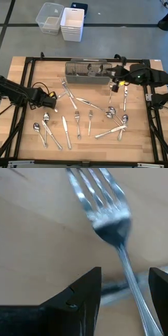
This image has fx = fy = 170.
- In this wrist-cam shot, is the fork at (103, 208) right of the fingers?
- No.
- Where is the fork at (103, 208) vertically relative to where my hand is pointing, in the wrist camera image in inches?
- Up by 1.5 inches.
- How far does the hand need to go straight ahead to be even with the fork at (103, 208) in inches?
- 1.2 inches.
